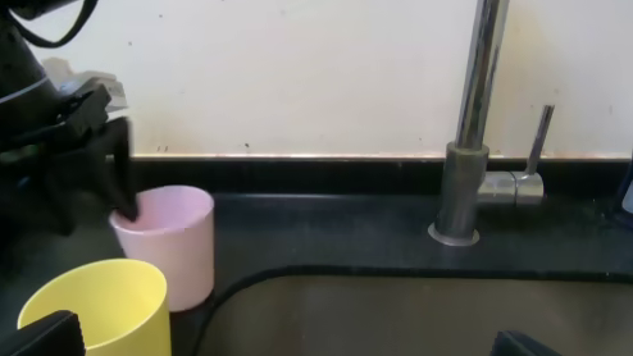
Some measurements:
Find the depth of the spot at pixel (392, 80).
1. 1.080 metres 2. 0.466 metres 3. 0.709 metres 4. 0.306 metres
2
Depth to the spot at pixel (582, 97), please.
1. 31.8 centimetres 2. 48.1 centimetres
2
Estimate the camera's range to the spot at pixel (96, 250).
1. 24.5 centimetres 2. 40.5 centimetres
2
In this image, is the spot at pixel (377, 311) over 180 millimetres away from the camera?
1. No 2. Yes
2
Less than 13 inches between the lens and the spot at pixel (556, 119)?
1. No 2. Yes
1
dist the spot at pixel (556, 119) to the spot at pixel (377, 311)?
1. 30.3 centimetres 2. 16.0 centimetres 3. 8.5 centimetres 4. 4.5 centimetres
1
